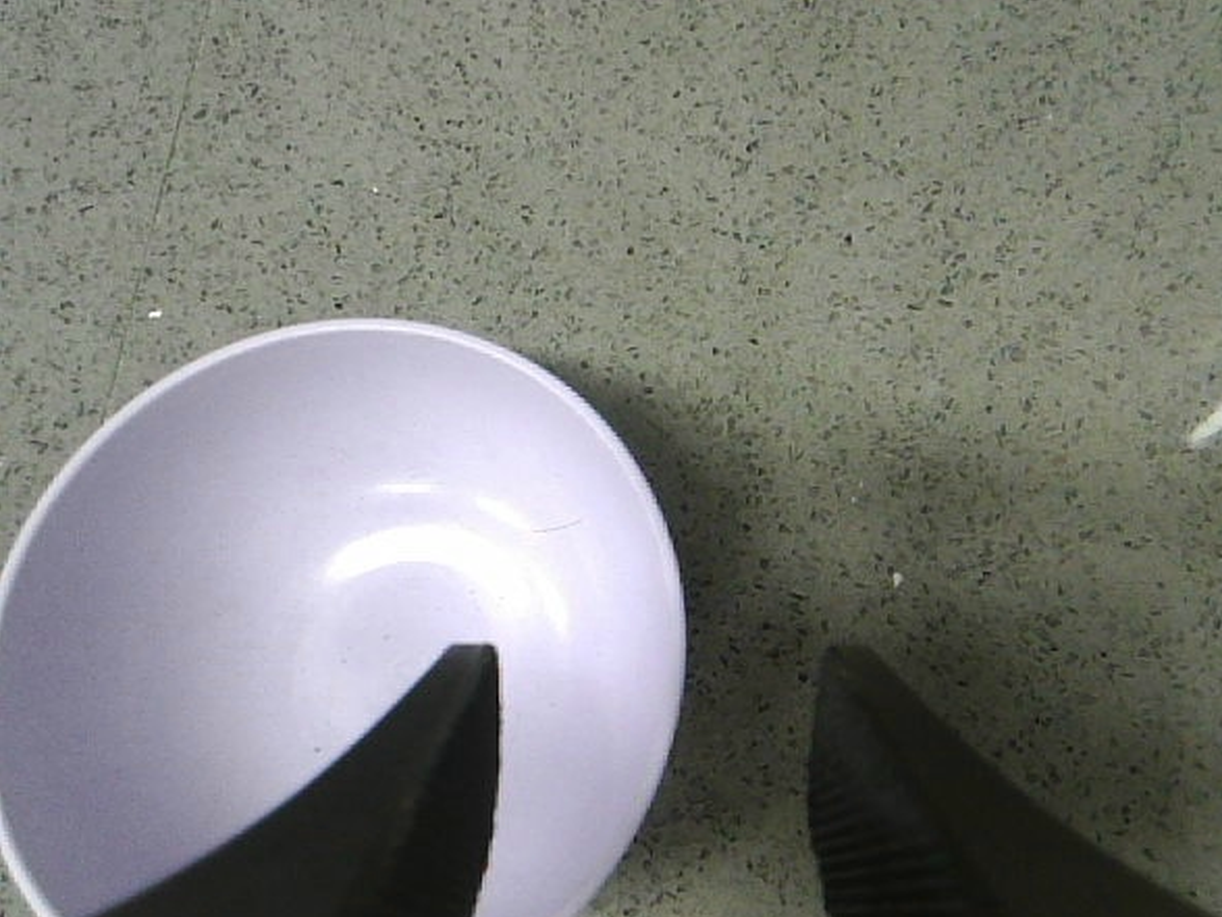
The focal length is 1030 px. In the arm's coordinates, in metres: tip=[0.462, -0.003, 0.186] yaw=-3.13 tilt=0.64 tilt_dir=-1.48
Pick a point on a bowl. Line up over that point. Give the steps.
Bowl: pixel (341, 498)
Where the gripper would land: (676, 733)
Error right in the image: about -0.081 m
Error up in the image: about 0.053 m
Image right, in the arm's axes = (cos(yaw), sin(yaw)) = (cos(-3.13), sin(-3.13)) = (-1.000, -0.012)
Image up, in the arm's axes = (-sin(yaw), cos(yaw)) = (0.012, -1.000)
Move = error right * image right + error up * image up = -0.081 * (-1.000, -0.012) + 0.053 * (0.012, -1.000) = (0.082, -0.052) m
New position = tip + move = (0.462, -0.003) + (0.082, -0.052) = (0.544, -0.055) m
Distance to move = sqrt(0.082^2 + (-0.052)^2) = 0.097 m
Already lined up (within 0.02 m)? 0.097 >= 0.02, so no
